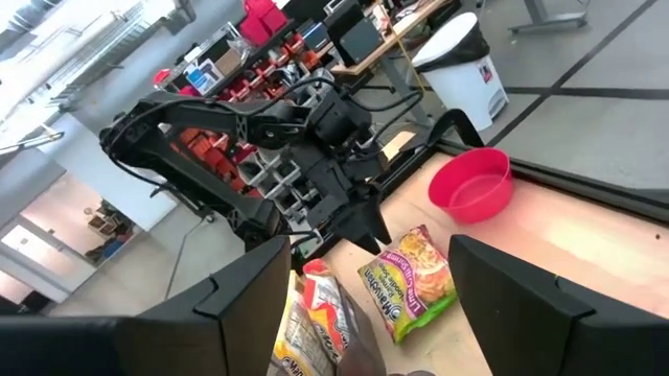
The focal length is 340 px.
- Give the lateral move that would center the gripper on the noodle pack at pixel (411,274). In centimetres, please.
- 8.2 centimetres to the right to line up with the noodle pack at pixel (411,274).
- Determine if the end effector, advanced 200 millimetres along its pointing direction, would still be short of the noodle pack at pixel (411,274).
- yes
